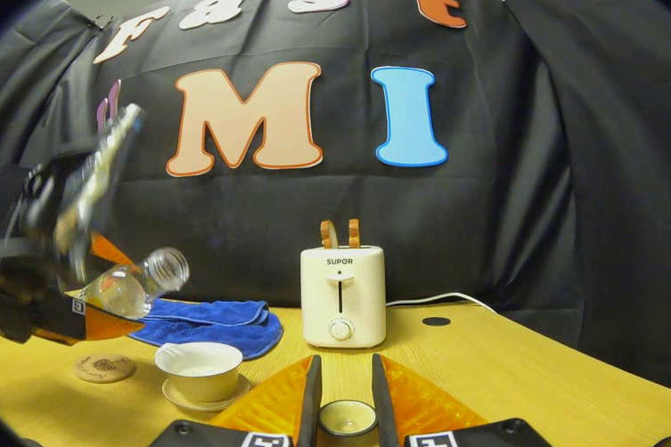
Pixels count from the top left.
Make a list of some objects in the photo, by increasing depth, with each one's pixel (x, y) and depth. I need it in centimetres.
white bowl: [201, 371]; 22.8 cm
cream toaster: [343, 294]; 40.5 cm
blue towel: [249, 327]; 46.8 cm
orange letter: [279, 103]; 60.2 cm
blue letter: [411, 142]; 62.3 cm

